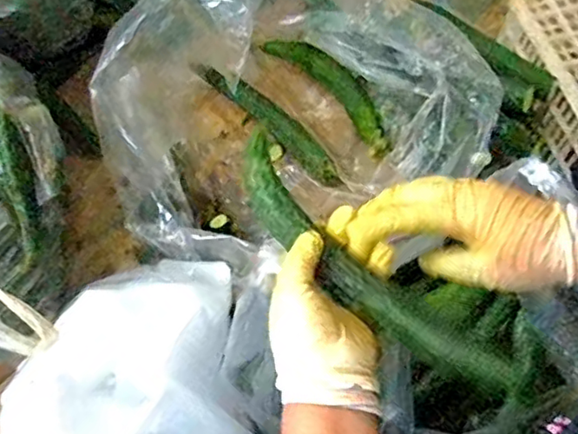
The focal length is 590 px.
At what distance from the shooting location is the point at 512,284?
0.41 metres

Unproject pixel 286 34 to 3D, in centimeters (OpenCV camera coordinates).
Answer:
(-0.3, -25.8, 83.5)

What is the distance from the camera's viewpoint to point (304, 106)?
0.84 m

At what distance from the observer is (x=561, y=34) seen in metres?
0.86

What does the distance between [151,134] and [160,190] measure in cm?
9.7

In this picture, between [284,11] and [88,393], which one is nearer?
[88,393]

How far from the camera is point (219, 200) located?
2.777 feet

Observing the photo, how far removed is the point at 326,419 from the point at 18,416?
1.369ft

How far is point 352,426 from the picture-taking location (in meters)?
0.36

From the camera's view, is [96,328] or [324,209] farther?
[324,209]

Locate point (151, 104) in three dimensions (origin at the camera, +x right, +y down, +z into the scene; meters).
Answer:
(-0.186, -0.152, 0.801)

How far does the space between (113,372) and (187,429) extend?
121 mm

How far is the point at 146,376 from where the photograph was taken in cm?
65.6

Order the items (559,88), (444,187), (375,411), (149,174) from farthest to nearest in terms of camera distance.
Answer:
(559,88)
(149,174)
(444,187)
(375,411)

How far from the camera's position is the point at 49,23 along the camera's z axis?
0.74 meters

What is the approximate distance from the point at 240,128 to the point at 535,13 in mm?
469

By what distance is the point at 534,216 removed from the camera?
40.1 cm

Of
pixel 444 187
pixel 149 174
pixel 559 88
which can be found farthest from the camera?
pixel 559 88

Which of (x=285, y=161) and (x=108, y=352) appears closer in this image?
(x=108, y=352)

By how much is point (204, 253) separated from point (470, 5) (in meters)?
0.74

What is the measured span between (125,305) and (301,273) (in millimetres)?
303

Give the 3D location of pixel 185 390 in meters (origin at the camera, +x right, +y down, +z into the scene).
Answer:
(-0.098, 0.163, 0.557)

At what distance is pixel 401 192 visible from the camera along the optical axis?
44.8 cm
